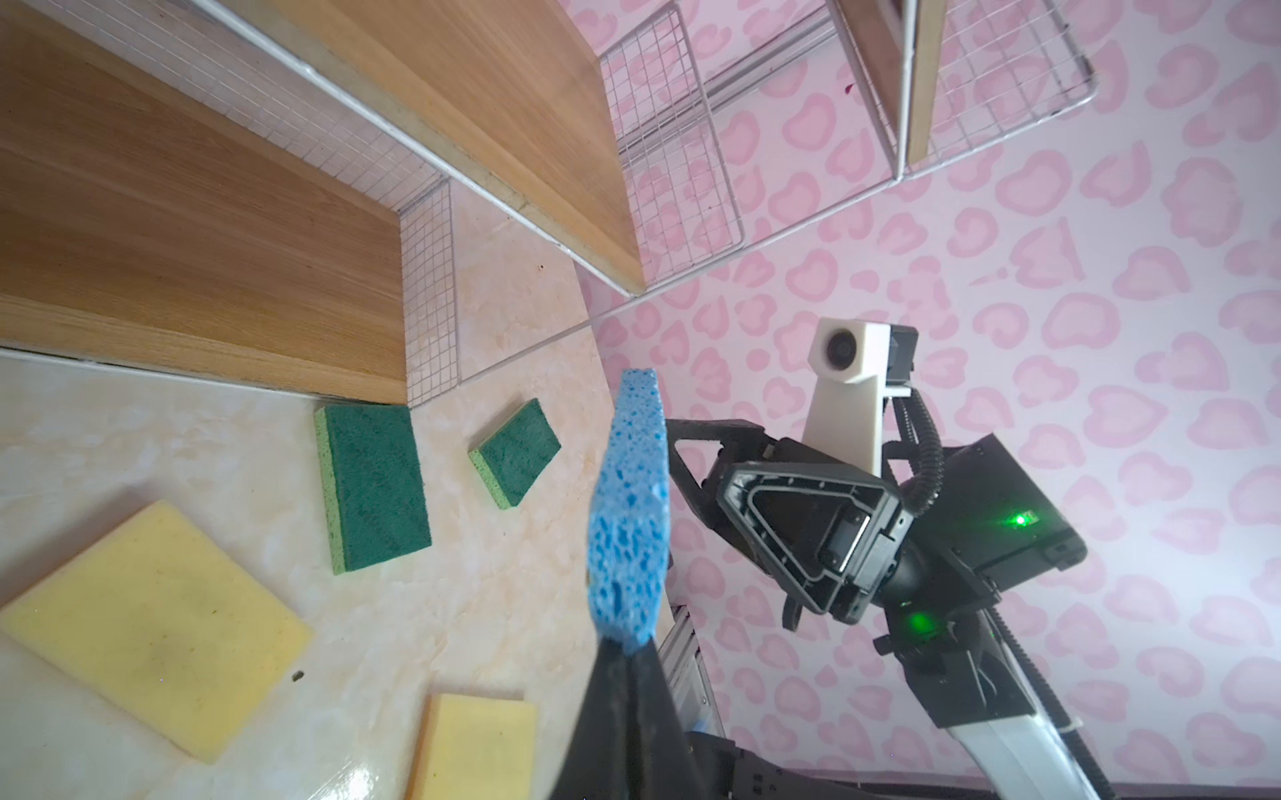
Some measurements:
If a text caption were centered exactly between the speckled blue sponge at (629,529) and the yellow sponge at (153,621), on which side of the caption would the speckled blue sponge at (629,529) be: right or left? right
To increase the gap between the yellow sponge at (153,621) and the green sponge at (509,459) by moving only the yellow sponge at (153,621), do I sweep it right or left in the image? left
